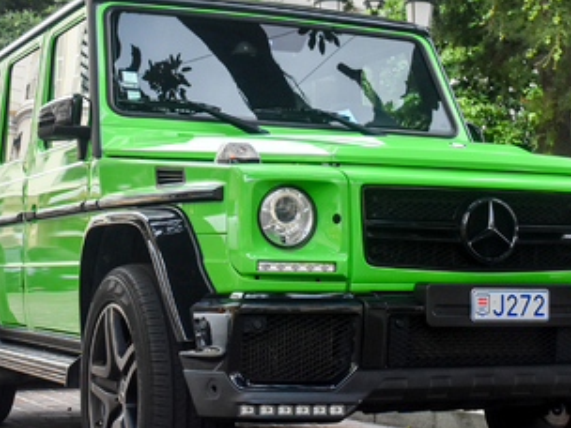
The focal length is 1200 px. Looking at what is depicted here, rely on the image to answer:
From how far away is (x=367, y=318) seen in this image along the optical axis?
4.31m

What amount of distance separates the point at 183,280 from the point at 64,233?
1449 mm

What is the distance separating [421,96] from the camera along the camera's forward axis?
20.7 feet

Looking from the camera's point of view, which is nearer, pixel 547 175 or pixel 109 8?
pixel 547 175

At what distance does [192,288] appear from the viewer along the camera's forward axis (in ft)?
14.7

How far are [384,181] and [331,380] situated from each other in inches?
29.9

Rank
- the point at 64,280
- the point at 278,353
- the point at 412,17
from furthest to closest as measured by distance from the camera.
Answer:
the point at 412,17 → the point at 64,280 → the point at 278,353

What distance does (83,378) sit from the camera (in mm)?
5237

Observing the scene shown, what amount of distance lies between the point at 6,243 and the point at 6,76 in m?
1.21

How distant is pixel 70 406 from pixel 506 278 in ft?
18.0

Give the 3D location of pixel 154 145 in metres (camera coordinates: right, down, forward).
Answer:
(-0.57, -0.30, 5.25)

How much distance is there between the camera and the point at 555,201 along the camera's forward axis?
15.7 ft

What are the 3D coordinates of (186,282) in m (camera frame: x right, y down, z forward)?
(-0.36, 0.25, 4.49)

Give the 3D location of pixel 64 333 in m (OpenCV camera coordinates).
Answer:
(-1.06, 0.57, 5.89)

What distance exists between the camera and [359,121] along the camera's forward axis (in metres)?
5.89

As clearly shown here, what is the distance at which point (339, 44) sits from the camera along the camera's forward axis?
20.3ft

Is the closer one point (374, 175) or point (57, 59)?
point (374, 175)

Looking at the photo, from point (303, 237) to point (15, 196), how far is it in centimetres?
285

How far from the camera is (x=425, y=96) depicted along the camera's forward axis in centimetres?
632

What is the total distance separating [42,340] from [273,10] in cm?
207

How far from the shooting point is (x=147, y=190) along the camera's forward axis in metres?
4.83

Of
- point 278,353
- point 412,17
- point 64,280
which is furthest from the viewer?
point 412,17

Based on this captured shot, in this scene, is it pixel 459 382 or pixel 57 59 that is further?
pixel 57 59
